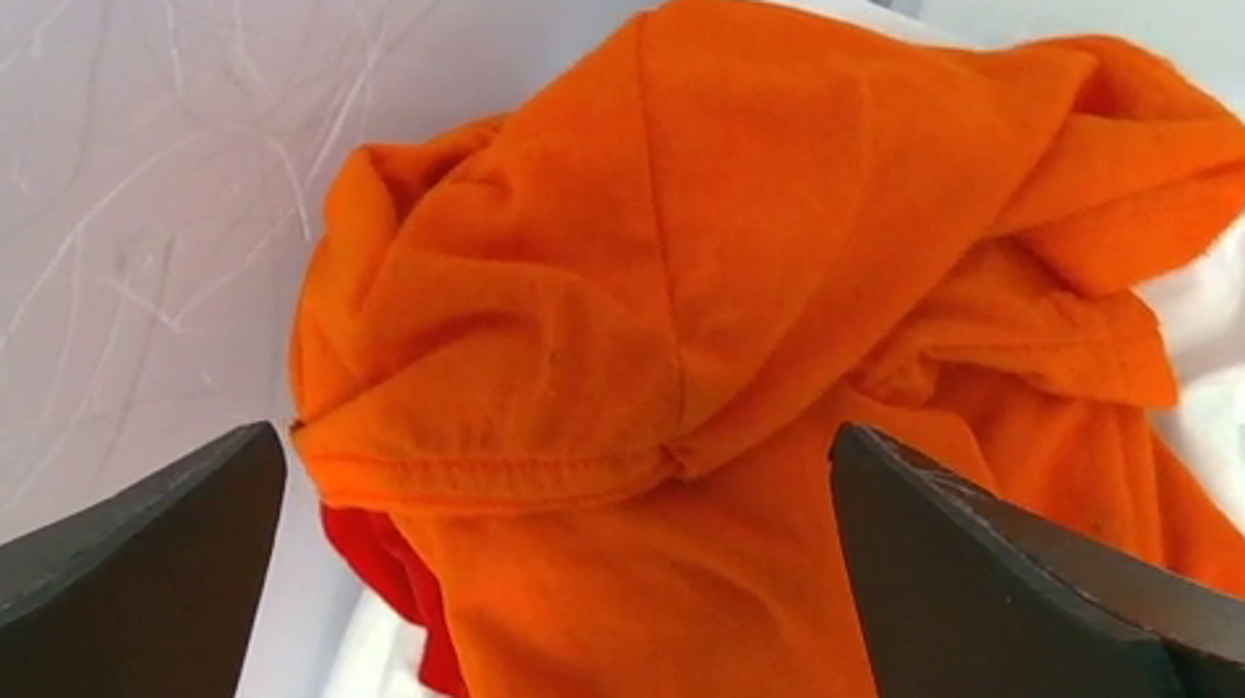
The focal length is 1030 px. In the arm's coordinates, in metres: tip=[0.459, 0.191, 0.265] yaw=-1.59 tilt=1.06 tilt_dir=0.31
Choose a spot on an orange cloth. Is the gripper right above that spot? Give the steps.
Orange cloth: at (600, 312)
Spot straight below the gripper: (632, 441)
Offset right in the image ≈ -0.004 m
Offset up in the image ≈ 0.022 m
Image right, in the arm's axes = (cos(yaw), sin(yaw)) = (cos(-1.59), sin(-1.59)) = (-0.019, -1.000)
Image up, in the arm's axes = (-sin(yaw), cos(yaw)) = (1.000, -0.019)
Move = offset right × image right + offset up × image up = -0.004 × (-0.019, -1.000) + 0.022 × (1.000, -0.019) = (0.022, 0.004) m
Goal = tip + move = (0.459, 0.191) + (0.022, 0.004) = (0.481, 0.195) m
Distance to move = √(0.022² + 0.004²) = 0.022 m
Lined up (within 0.02 m)? 0.022 ≥ 0.02, so no
